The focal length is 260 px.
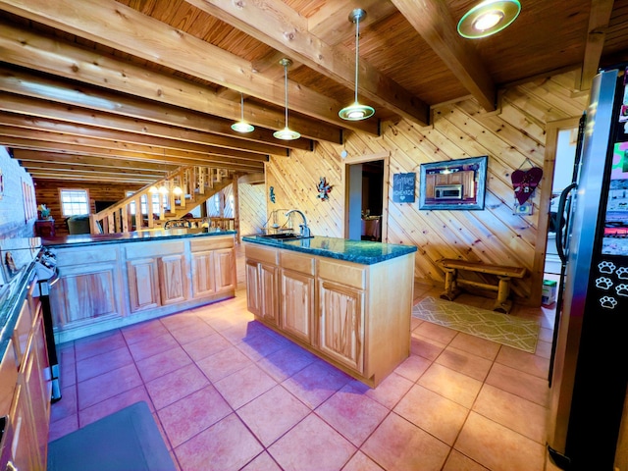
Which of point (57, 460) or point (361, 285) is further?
point (361, 285)

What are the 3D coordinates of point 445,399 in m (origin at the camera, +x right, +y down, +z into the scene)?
(0.86, 1.07, 1.71)

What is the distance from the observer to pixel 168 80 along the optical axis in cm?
285

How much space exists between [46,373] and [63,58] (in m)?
2.46

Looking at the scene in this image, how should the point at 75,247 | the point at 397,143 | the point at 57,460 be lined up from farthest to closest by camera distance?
the point at 397,143 > the point at 75,247 > the point at 57,460

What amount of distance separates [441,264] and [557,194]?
4.08 m

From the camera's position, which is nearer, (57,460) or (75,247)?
(57,460)

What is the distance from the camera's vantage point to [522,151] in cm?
314

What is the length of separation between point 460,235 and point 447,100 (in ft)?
6.02

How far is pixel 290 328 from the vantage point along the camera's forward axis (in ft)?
7.57

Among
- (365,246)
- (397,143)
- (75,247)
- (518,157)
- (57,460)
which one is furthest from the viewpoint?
(397,143)

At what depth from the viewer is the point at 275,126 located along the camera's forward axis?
12.7 feet

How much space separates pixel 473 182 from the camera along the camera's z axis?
3488 mm

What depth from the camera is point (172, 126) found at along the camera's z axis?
166 inches

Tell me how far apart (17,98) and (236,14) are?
3.28 m

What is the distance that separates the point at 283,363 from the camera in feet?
6.91

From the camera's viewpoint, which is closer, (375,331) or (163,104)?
(375,331)

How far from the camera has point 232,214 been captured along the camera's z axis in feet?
37.1

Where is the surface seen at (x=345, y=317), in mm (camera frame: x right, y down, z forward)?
(222, 570, 1834)

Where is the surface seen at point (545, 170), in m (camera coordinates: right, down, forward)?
(2.64, -0.74, 3.01)

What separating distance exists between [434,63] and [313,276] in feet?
8.22

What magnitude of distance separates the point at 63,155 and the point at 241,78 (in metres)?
6.01

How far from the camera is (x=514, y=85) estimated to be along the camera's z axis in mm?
3129
